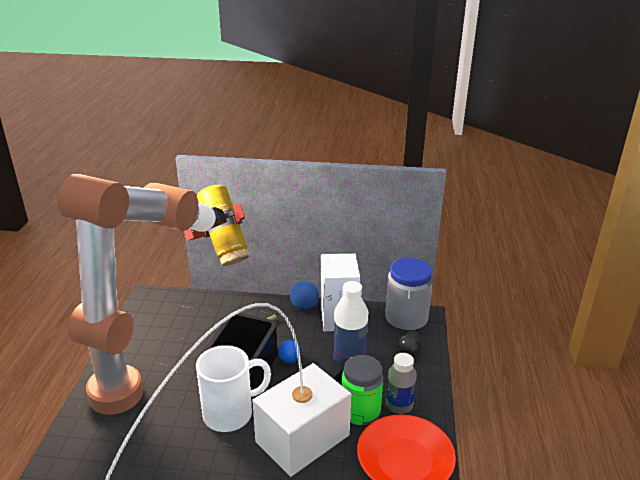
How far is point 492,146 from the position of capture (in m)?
4.010

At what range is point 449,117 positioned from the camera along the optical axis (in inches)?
172.91

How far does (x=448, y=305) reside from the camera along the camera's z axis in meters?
2.646

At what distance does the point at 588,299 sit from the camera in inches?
88.07

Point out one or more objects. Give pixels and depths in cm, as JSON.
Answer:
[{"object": "mug", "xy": [231, 394], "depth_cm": 95.8}]

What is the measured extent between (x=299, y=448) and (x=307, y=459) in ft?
0.125

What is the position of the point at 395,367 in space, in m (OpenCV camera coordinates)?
(0.117, 0.197, 0.996)

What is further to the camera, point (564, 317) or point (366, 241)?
point (564, 317)

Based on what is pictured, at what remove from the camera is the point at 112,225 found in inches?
35.32

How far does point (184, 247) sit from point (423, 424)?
2.182 metres

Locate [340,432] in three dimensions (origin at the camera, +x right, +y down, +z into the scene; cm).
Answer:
(3.1, 28.9, 96.8)

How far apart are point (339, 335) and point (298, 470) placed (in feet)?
0.756

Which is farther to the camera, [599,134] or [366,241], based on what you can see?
[599,134]

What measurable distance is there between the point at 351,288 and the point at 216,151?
9.937 ft

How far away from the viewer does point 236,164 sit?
1553mm

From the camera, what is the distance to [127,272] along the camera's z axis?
283.1 cm

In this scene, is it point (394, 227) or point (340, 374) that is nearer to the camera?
point (340, 374)

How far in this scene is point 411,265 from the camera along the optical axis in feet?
3.873
